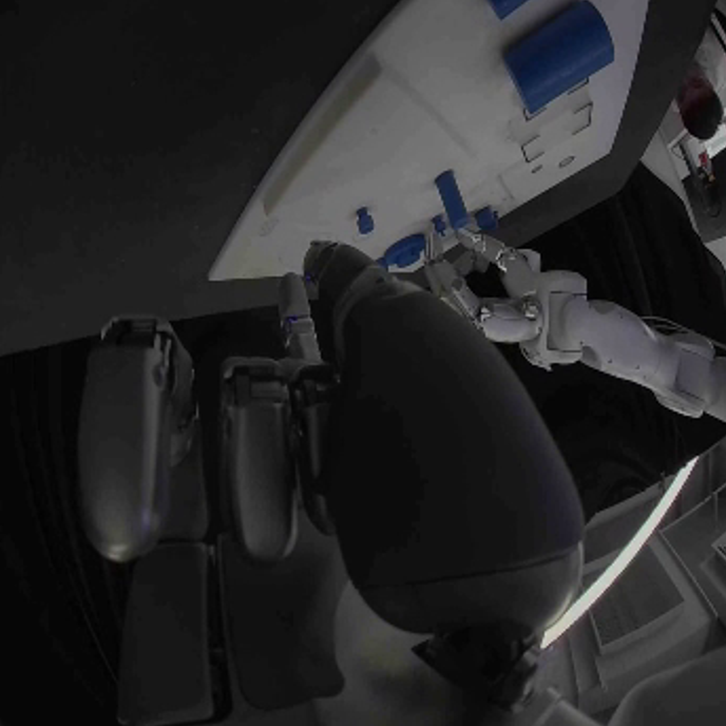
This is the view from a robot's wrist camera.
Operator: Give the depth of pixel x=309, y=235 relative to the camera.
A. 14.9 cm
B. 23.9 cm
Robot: B.
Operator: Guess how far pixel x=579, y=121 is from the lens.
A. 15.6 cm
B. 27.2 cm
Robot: A.
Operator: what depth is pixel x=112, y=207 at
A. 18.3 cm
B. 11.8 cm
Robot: B.
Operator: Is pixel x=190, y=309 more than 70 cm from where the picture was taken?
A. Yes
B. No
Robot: B.
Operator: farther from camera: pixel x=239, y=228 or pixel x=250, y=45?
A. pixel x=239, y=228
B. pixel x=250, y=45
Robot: A.
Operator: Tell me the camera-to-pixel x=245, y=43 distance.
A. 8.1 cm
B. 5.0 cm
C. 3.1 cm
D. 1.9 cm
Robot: A.
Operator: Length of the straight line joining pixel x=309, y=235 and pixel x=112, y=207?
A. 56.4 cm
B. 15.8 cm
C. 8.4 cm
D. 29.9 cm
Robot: B.
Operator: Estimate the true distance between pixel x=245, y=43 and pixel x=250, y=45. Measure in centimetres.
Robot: 0.2 cm
